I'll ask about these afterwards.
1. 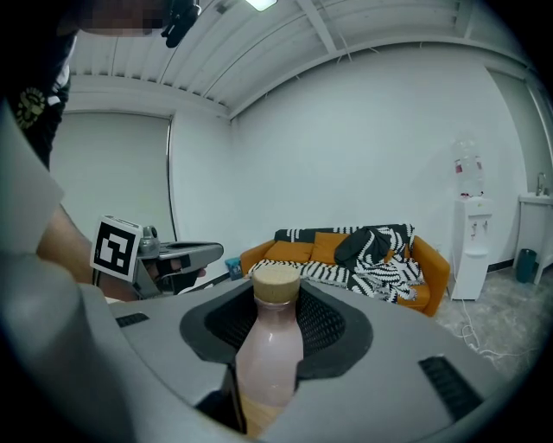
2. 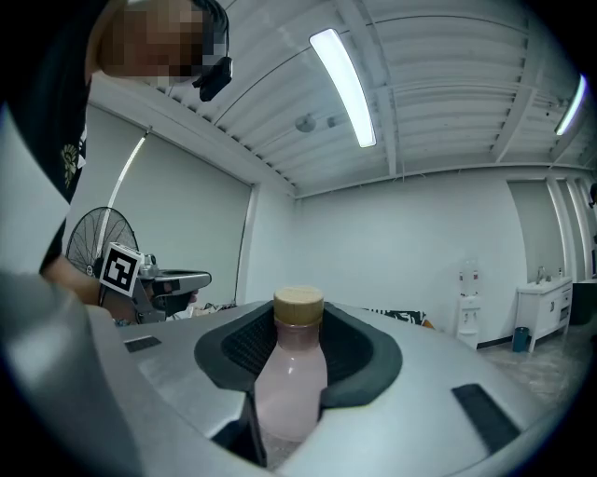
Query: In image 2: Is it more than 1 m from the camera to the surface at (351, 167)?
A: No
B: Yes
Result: B
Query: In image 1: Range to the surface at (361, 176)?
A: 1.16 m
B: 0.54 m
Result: A
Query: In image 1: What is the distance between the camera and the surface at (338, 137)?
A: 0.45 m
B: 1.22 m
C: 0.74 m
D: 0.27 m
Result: B
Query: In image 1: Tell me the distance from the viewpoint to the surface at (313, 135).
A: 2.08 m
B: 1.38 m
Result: B
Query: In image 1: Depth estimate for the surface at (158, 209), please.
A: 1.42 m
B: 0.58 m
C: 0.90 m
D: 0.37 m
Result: A
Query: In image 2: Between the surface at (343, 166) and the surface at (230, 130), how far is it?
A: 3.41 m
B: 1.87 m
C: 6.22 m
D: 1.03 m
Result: B
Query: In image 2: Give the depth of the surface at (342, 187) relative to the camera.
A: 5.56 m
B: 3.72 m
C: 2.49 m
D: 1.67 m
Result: C
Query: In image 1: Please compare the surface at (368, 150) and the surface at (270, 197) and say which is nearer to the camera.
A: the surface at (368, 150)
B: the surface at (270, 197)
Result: A
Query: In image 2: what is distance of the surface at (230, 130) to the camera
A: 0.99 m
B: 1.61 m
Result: B
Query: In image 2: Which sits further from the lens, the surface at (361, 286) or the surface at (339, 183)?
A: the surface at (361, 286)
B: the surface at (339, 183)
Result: B
